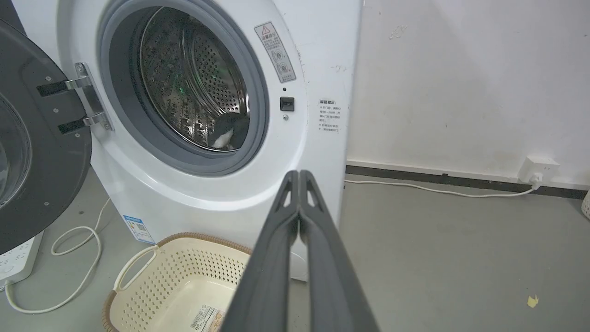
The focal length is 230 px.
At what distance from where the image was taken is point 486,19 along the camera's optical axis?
63.8 cm

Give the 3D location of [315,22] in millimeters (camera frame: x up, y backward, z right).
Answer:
(199, -281, 24)

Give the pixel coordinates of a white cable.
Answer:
(438,191)

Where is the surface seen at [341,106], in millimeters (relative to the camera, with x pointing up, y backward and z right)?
(109, -328, 65)

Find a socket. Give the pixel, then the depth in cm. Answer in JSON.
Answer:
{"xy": [537, 167], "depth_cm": 80.5}

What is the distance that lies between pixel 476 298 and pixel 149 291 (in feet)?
2.677

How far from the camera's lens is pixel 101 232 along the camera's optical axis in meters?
0.775

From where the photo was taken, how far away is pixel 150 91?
1.710 feet

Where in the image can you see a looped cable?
(76, 240)

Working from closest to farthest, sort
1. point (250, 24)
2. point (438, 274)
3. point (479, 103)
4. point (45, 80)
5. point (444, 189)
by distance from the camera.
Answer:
point (250, 24), point (45, 80), point (438, 274), point (479, 103), point (444, 189)

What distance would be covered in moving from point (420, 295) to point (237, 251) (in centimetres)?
48.5

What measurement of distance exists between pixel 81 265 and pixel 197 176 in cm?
54.6

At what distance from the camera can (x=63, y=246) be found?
0.726 m

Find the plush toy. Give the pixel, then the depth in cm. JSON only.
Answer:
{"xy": [228, 131], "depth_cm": 59.3}

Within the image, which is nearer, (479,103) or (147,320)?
(147,320)

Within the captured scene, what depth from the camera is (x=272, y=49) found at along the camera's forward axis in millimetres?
328

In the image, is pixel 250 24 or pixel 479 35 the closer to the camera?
pixel 250 24

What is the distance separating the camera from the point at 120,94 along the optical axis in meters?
0.453

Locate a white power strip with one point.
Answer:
(18, 258)

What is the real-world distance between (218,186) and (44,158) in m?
0.335

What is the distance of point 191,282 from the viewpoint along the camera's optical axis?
23.73 inches

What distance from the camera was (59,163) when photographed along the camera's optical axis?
17.14 inches
